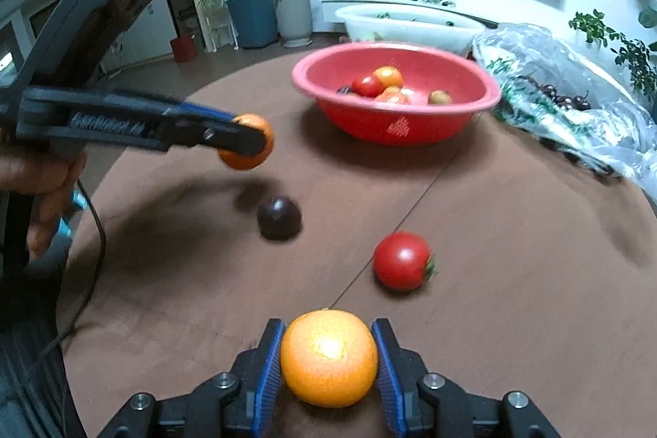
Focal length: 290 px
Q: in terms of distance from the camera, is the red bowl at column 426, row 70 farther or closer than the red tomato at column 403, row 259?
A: Farther
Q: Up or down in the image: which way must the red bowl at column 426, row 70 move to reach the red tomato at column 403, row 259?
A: Down
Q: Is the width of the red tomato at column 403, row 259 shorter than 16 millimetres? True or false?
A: False
